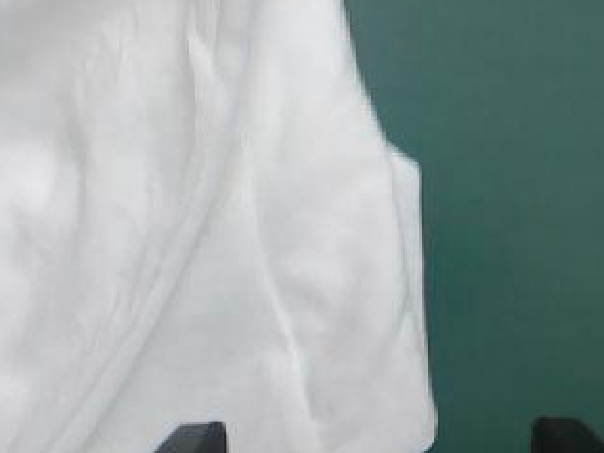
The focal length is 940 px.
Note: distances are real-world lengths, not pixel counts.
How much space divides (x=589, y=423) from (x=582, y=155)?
76 millimetres

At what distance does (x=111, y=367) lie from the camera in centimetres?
26.2

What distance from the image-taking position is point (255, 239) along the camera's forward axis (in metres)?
0.258

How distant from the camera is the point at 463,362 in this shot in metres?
0.264

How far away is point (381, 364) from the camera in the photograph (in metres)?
0.256

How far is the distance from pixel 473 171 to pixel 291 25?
0.064m

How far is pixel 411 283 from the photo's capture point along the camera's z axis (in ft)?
0.849

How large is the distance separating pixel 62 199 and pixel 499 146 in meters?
0.121

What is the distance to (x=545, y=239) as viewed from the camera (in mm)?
261

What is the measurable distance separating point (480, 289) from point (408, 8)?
81 mm

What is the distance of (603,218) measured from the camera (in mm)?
260

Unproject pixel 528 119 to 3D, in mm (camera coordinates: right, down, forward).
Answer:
(63, -30, 260)

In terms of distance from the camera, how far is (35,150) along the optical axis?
0.260 metres

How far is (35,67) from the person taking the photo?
0.260 metres

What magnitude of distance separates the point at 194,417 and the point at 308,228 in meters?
0.062

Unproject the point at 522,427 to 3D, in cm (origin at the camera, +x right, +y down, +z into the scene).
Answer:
(6.2, 5.7, 26.3)

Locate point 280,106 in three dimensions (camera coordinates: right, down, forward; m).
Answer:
(-0.006, -0.033, 0.256)

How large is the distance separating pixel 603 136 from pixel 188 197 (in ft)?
0.380
